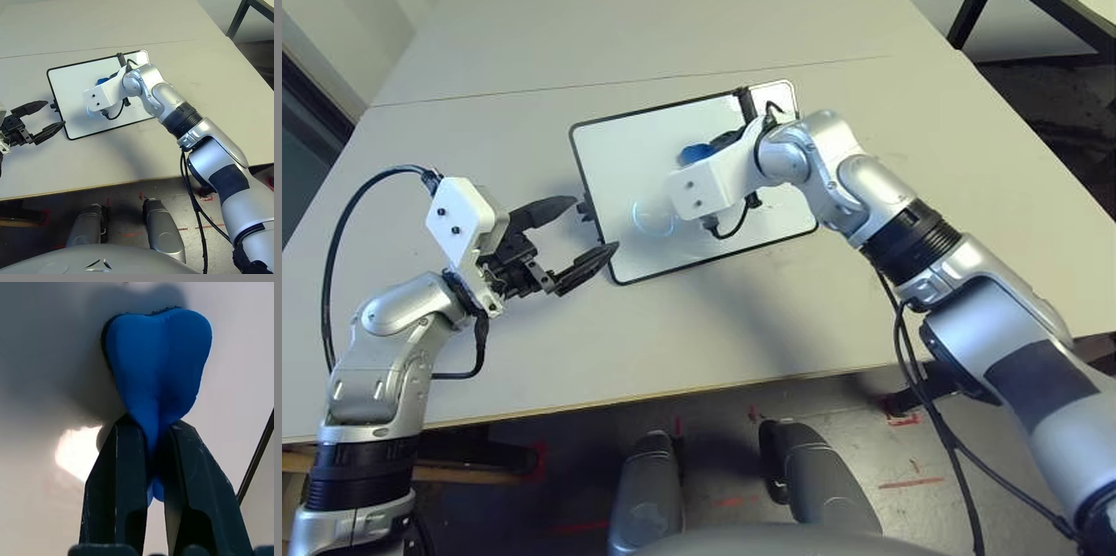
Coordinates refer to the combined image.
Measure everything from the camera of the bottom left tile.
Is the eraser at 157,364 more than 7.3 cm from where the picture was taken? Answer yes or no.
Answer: Yes.
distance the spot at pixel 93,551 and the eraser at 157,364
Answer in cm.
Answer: 6.5 cm.
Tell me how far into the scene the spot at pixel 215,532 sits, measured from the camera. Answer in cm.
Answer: 7.8 cm.
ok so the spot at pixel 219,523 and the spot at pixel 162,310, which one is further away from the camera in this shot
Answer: The spot at pixel 162,310.
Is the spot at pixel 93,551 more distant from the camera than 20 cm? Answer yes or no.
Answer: No.
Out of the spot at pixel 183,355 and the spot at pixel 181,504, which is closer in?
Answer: The spot at pixel 181,504.
